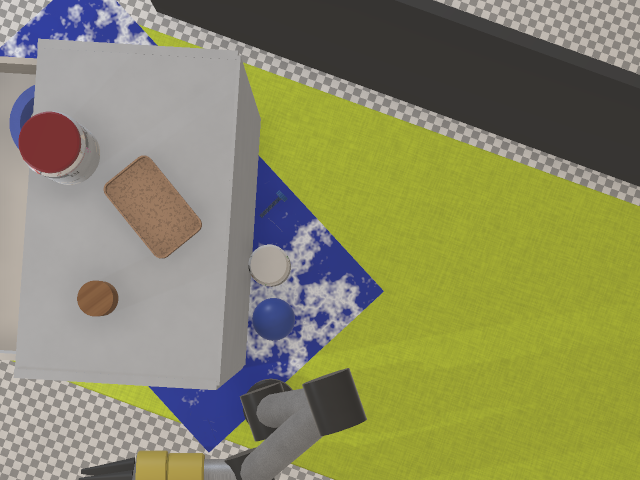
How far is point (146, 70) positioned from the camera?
5.083ft

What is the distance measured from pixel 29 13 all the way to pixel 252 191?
1.079 meters

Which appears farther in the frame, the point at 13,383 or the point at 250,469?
the point at 13,383

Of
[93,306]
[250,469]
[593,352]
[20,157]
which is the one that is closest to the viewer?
[93,306]

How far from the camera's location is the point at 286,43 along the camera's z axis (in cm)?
264.0

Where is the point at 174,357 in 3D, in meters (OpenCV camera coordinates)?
(-0.170, 0.138, 1.533)

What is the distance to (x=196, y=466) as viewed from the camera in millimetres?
1942

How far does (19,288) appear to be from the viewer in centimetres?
163.8

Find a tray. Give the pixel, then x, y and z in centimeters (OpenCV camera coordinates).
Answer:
(152, 207), at (-19.7, -3.8, 153.8)

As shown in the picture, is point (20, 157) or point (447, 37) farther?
point (447, 37)

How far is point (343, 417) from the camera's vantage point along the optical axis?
5.444 feet

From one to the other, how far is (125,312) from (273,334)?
50.1 cm

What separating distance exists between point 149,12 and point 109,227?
1.368 meters

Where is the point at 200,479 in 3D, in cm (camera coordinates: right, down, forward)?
(-17.7, 35.4, 193.7)

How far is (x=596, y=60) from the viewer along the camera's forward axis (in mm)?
1975

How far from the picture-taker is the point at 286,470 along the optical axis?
276.9 centimetres

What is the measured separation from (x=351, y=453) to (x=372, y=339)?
0.182 m

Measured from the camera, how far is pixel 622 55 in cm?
281.3

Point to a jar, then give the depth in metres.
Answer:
(59,148), 1.418 metres
